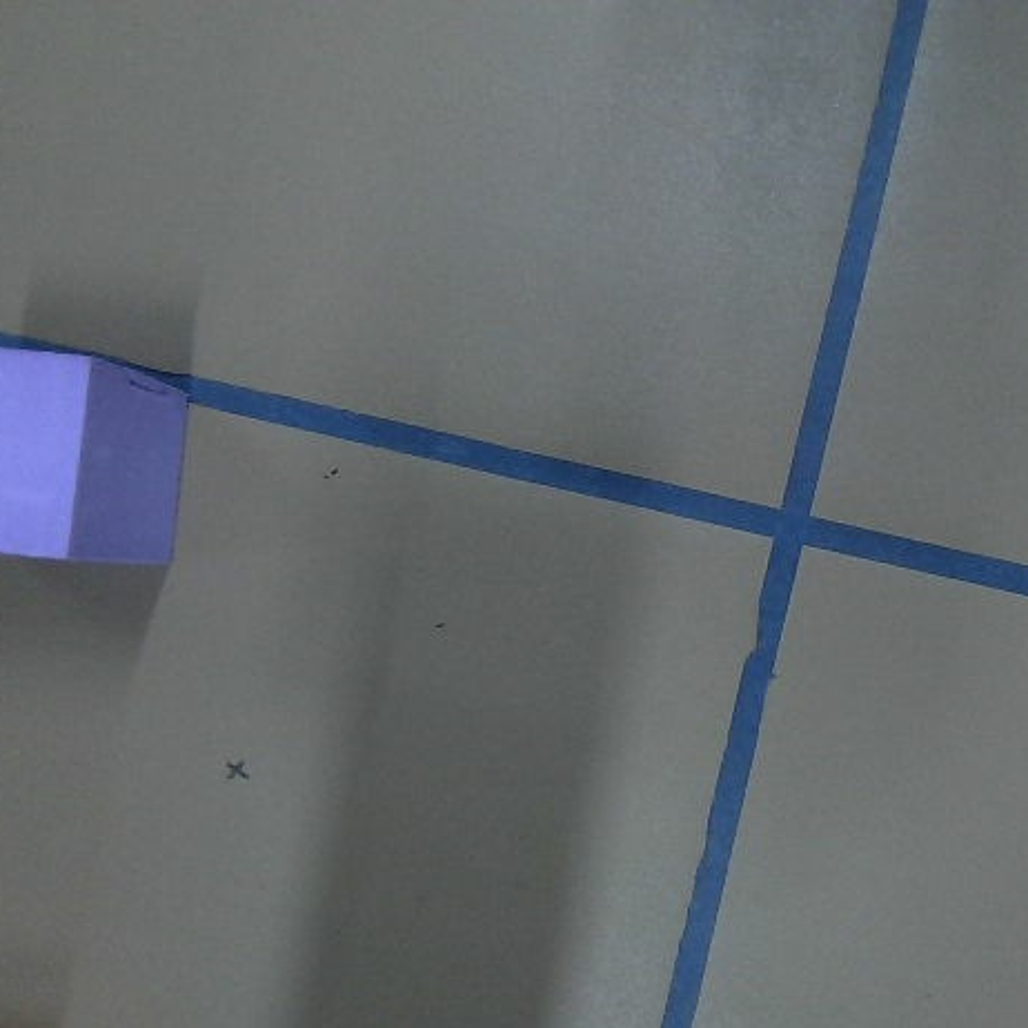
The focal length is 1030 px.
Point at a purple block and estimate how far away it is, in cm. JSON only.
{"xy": [65, 443], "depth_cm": 29.7}
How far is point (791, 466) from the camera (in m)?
0.352
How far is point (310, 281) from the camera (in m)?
0.358
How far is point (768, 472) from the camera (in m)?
0.352
